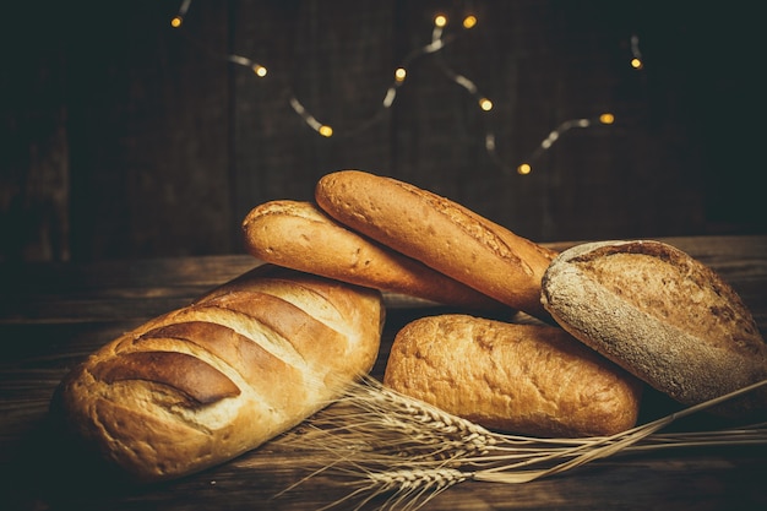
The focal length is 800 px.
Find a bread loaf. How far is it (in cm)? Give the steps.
Pixel: (222, 373)
Opposite edges: (75, 431), (381, 306)
Apparent size = √((381 − 75)² + (431 − 306)²) = 331 px
Real size ≈ 22.9 cm
Depth = focal length × real size / apparent size = 800 × 22.9 / 331 = 55.3 cm
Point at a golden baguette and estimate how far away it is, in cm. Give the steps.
Pixel: (346, 254)
Opposite edges: (245, 219), (500, 308)
Apparent size = √((500 − 245)² + (308 − 219)²) = 270 px
Real size ≈ 21.2 cm
Depth = focal length × real size / apparent size = 800 × 21.2 / 270 = 62.8 cm
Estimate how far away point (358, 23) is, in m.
0.923
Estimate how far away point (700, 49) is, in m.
0.926
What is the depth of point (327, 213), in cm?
64.7
